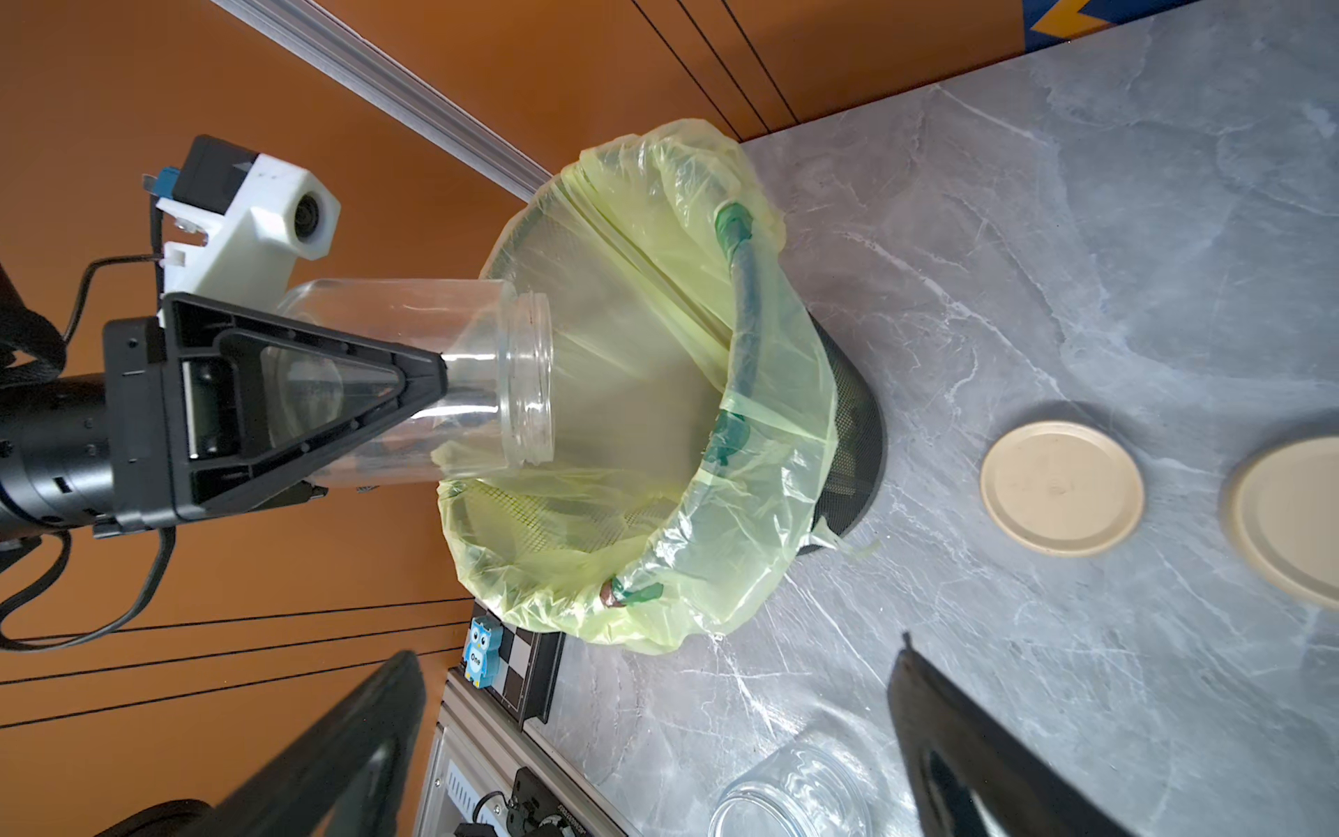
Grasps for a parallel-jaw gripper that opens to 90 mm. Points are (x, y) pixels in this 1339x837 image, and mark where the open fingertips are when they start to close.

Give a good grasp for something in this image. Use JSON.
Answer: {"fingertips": [[974, 488], [1151, 488]]}

